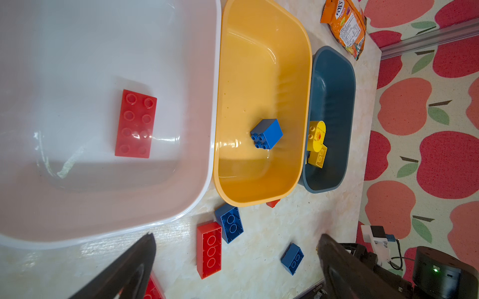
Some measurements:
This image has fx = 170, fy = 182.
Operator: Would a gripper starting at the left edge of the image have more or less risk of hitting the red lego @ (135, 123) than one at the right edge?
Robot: more
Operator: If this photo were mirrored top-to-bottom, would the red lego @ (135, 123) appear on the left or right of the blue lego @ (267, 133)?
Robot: left
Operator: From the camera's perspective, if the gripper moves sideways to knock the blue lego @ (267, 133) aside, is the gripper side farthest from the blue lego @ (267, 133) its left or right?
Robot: left
